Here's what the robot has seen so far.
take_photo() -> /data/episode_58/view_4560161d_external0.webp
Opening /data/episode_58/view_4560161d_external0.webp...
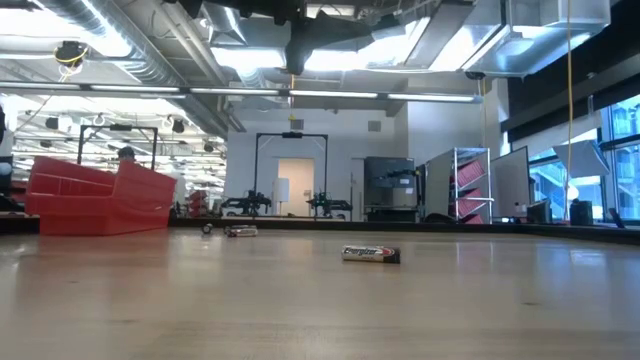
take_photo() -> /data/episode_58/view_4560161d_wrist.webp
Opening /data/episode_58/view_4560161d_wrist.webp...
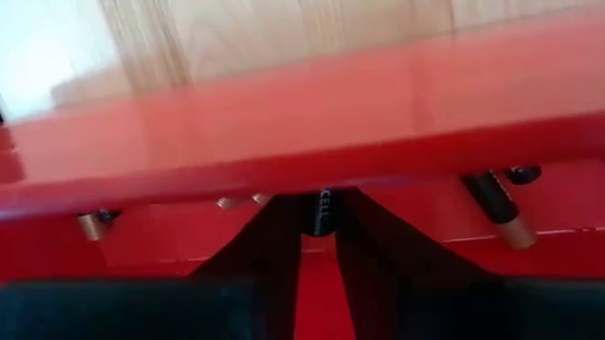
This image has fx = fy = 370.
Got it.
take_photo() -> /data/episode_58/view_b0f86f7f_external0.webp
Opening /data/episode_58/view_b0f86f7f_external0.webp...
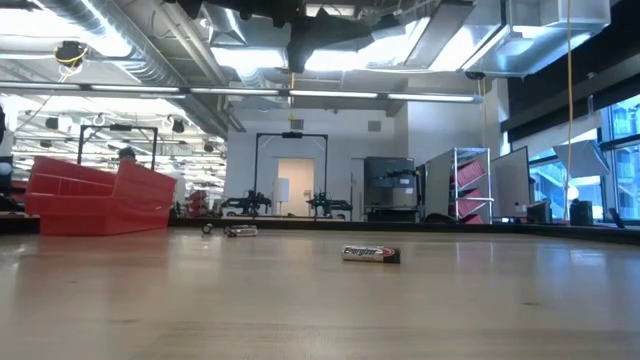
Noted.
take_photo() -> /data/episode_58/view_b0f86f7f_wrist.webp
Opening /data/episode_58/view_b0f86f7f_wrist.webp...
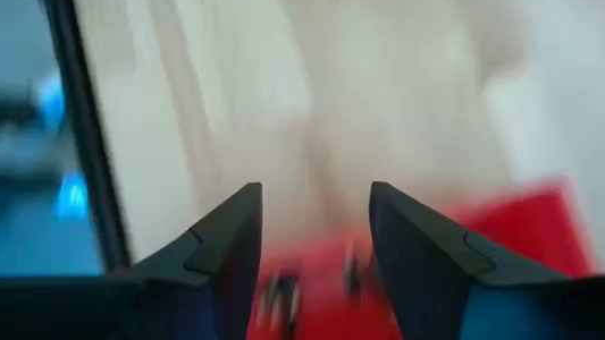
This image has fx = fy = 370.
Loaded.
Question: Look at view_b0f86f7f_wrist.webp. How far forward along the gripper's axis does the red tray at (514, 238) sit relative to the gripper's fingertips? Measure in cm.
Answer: Around 9.1 centimeters

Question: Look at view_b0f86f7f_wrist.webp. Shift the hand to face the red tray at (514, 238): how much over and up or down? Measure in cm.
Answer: Right 12.8 centimeters / down 8.2 centimeters

